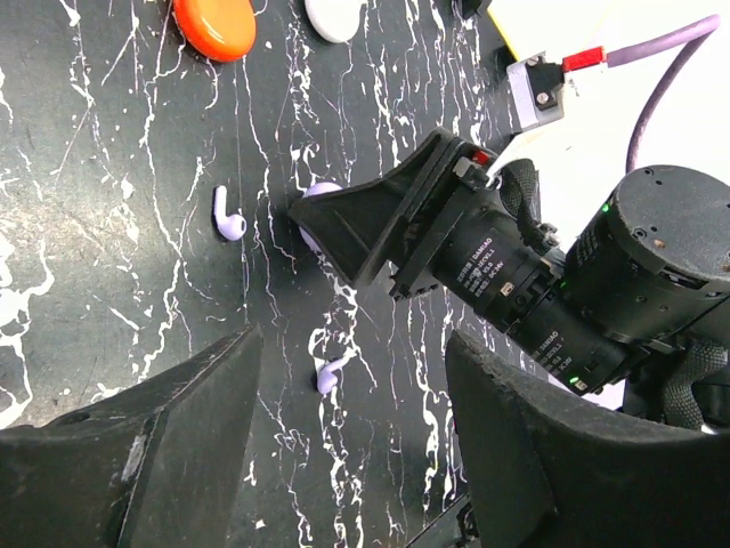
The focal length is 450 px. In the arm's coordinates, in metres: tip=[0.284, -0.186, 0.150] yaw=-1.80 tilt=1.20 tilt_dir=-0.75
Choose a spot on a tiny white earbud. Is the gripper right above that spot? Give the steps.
Tiny white earbud: pixel (232, 225)
Spot straight below the gripper: (150, 323)
Offset right in the image ≈ 0.041 m
Offset up in the image ≈ 0.057 m
Image right, in the arm's axes = (cos(yaw), sin(yaw)) = (cos(-1.80), sin(-1.80)) = (-0.227, -0.974)
Image up, in the arm's axes = (-sin(yaw), cos(yaw)) = (0.974, -0.227)
Move = offset right · image right + offset up · image up = 0.041 · (-0.227, -0.974) + 0.057 · (0.974, -0.227) = (0.046, -0.053) m
New position = tip + move = (0.284, -0.186) + (0.046, -0.053) = (0.330, -0.239) m
Length of the move = √(0.046² + (-0.053)²) = 0.070 m
Lined up (within 0.02 m)? 0.070 ≥ 0.02, so no
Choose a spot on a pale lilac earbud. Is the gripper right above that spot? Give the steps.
Pale lilac earbud: pixel (325, 377)
Spot straight below the gripper: (150, 323)
Offset right in the image ≈ 0.126 m
Offset up in the image ≈ -0.040 m
Image right, in the arm's axes = (cos(yaw), sin(yaw)) = (cos(-1.80), sin(-1.80)) = (-0.227, -0.974)
Image up, in the arm's axes = (-sin(yaw), cos(yaw)) = (0.974, -0.227)
Move = offset right · image right + offset up · image up = 0.126 · (-0.227, -0.974) + (-0.040) · (0.974, -0.227) = (-0.068, -0.114) m
New position = tip + move = (0.284, -0.186) + (-0.068, -0.114) = (0.216, -0.300) m
Length of the move = √((-0.068)² + (-0.114)²) = 0.133 m
Lined up (within 0.02 m)? 0.133 ≥ 0.02, so no
